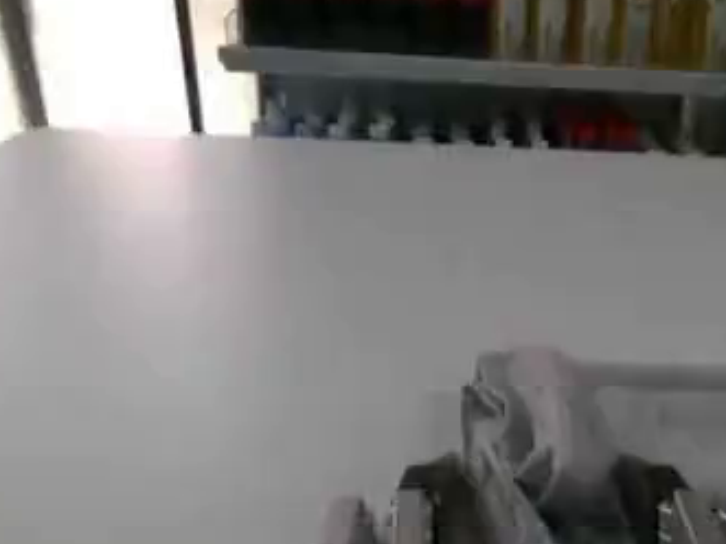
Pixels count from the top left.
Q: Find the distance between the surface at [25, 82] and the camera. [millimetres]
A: The surface at [25, 82] sits 2002 mm from the camera.
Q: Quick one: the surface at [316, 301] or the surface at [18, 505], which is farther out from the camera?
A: Measured from the camera, the farther of the surface at [18, 505] and the surface at [316, 301] is the surface at [316, 301].
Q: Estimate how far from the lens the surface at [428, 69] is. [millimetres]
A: The surface at [428, 69] appears at a camera distance of 1233 mm.
